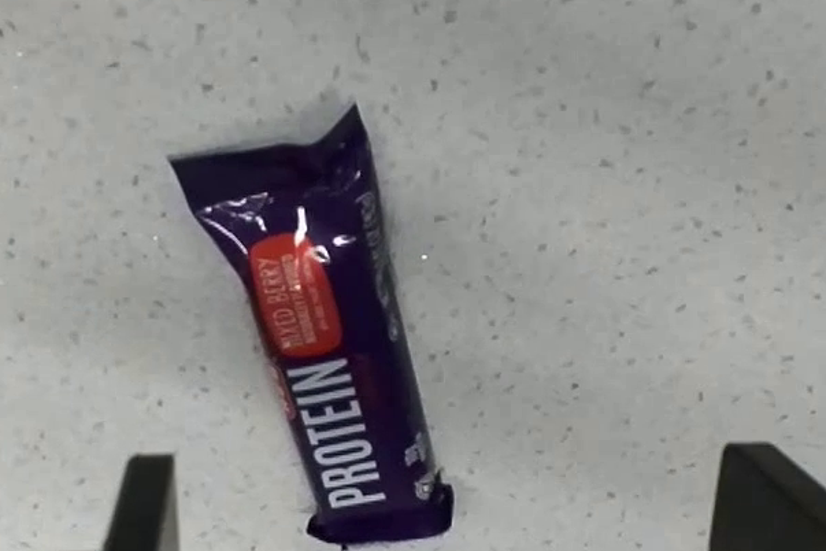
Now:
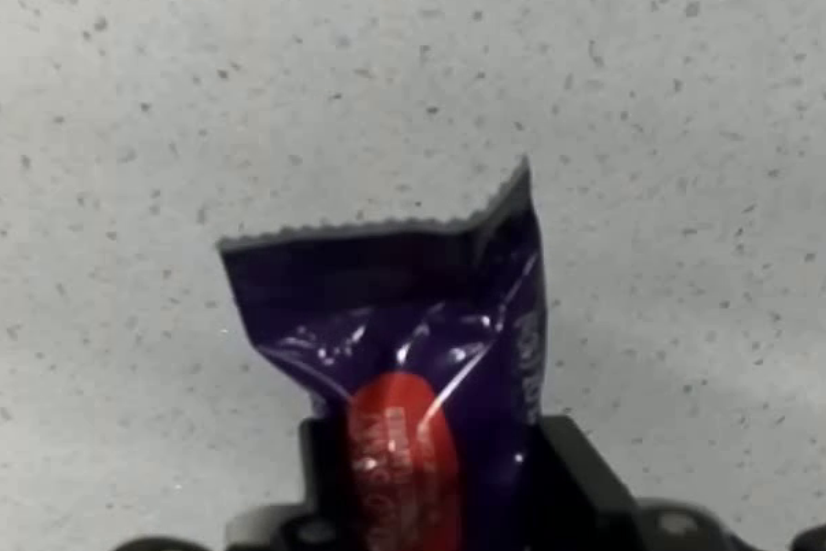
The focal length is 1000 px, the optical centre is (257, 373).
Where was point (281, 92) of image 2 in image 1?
[57, 60]
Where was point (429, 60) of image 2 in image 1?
[204, 45]
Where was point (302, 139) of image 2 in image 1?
[78, 107]
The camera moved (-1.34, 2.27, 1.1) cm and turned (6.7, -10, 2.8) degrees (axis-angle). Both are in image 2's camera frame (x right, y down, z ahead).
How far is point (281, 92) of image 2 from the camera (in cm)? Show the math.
In image 1: (57, 60)
Lens distortion: small
With the camera's turn undone = (57, 60) rotated by (-6.7, 10, -2.8) degrees = (226, 195)
Shift in y = 195 - 92 = 103 px
Pixels from centre = 195 - 373 = -178 px
Depth = (focal length · move down - pixels from centre · move ahead) / shift = (1000 · 2.27 - (-178) · 1.1) / 103 = (2270 - (-195.8)) / 103 = 2465.8 / 103 = 23.9 cm
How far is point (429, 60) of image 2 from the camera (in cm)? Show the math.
In image 1: (204, 45)
Lens distortion: small
With the camera's turn undone = (204, 45) rotated by (-6.7, 10, -2.8) degrees = (365, 168)
Shift in y = 168 - 60 = 108 px
Pixels from centre = 168 - 373 = -205 px
Depth = (focal length · move down - pixels from centre · move ahead) / shift = (1000 · 2.27 - (-205) · 1.1) / 108 = (2270 - (-225.5)) / 108 = 2495.5 / 108 = 23.1 cm
